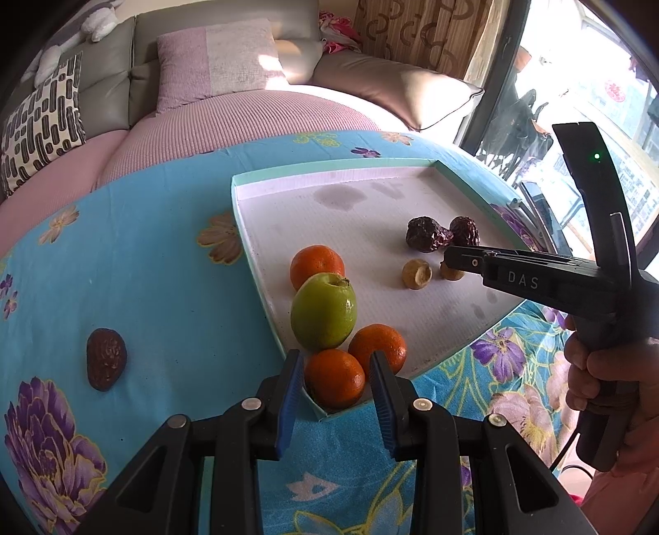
(1) In this image, which is closer: the point at [415, 427] or the point at [209, 91]? Tell me briefly.
Solution: Closer: the point at [415, 427]
(2) In this image, which is closer: the point at [458, 336] or the point at [245, 431]? Tell me briefly.
Solution: Closer: the point at [245, 431]
(3) In this image, which is closer: the point at [512, 142] or the point at [531, 280]? Tell me briefly.
Solution: Closer: the point at [531, 280]
